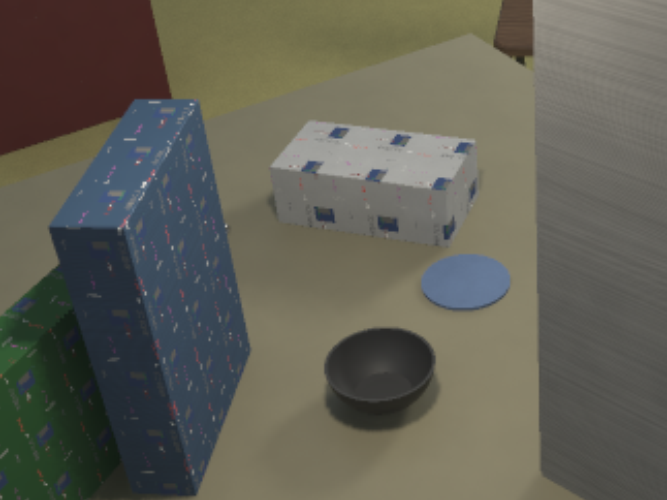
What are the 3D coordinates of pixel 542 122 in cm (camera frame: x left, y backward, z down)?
(-14.7, -80.1, -9.0)

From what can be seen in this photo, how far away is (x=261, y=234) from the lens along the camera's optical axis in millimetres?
1375

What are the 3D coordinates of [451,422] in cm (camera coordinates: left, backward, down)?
(-11.1, -107.9, 16.3)

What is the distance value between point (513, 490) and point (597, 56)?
0.43m

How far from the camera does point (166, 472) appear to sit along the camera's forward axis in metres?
1.03

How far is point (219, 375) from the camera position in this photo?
1102 mm

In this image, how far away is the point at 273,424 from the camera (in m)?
1.11

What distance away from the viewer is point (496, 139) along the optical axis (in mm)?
1493

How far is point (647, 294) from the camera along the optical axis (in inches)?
31.77

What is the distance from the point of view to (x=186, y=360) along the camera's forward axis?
1013mm

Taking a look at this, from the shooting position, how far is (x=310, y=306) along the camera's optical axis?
1250 millimetres
